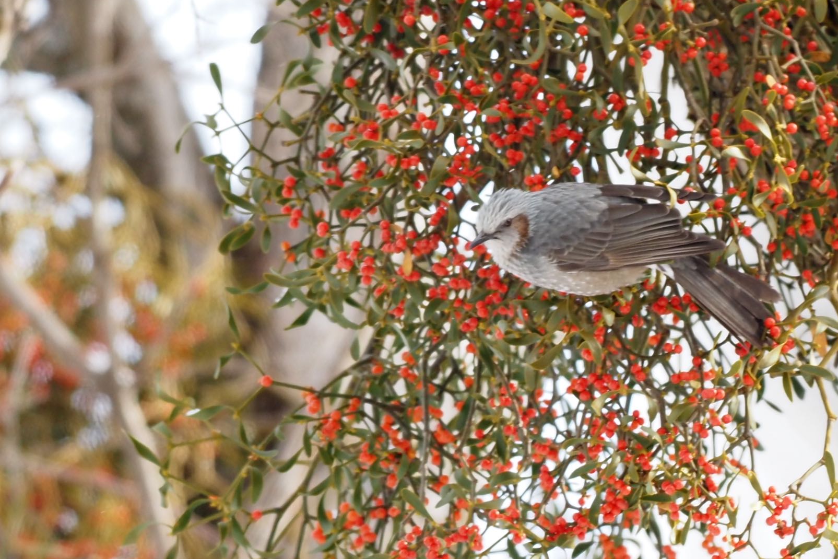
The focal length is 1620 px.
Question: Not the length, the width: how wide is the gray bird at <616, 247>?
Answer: Probably around 92 mm.

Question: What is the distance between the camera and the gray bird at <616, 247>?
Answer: Roughly 1331 mm.

